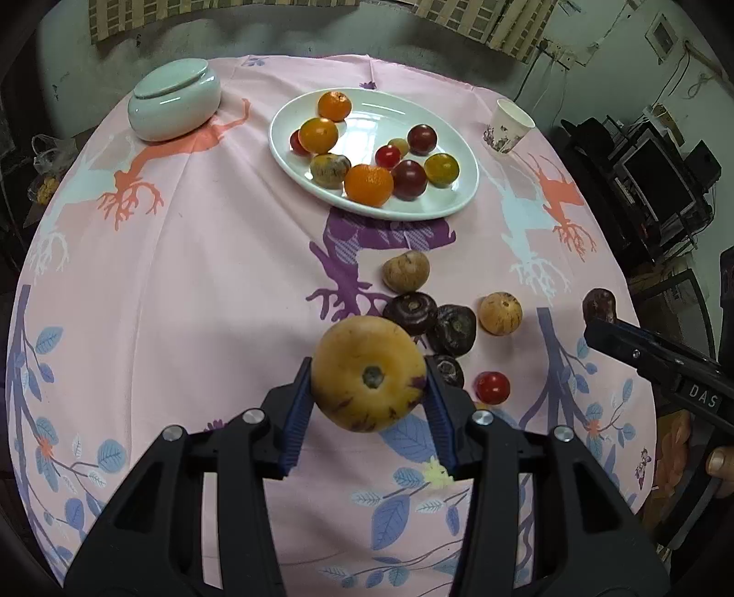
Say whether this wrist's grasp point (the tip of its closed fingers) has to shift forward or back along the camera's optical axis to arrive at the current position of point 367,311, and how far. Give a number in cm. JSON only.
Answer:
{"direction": "forward", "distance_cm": 9.8}

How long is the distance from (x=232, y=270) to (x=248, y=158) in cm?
14.3

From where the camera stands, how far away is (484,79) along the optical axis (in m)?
0.832

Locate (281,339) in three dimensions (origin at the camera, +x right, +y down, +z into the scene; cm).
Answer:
(-6.6, 3.7, 21.1)

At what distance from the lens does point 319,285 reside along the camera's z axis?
0.771 ft

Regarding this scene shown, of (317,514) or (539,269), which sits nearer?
(317,514)

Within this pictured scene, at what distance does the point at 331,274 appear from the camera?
0.232 m

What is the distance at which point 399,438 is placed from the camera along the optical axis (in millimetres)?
201

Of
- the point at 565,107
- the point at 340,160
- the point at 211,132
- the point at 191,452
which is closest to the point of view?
the point at 191,452

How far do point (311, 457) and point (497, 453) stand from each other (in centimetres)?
16.1

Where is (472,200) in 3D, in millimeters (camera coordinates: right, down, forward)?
(136, -118, 331)

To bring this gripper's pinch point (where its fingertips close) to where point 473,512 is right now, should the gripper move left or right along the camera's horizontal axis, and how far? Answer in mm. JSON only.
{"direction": "right", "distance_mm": 25}

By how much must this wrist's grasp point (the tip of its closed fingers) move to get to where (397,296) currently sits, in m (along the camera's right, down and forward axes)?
(0.025, -0.031, 0.104)

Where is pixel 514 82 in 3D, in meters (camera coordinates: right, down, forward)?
(0.623, -0.882, 0.821)

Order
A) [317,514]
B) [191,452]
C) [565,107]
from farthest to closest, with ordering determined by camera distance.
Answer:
[565,107] > [317,514] > [191,452]

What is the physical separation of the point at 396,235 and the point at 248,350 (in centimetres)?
17.4

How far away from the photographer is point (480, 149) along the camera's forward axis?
1.276 ft

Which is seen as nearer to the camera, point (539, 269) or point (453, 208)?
point (453, 208)

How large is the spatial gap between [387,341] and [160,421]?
193mm

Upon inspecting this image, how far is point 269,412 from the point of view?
0.083 m

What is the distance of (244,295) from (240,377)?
0.219 ft

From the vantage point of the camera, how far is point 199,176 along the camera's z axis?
0.818ft

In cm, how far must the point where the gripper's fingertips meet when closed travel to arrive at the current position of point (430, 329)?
11.2

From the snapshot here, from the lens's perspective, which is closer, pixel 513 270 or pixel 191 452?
pixel 191 452

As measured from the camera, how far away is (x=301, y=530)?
0.490 feet

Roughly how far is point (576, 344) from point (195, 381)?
410 mm

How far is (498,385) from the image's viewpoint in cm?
21.4
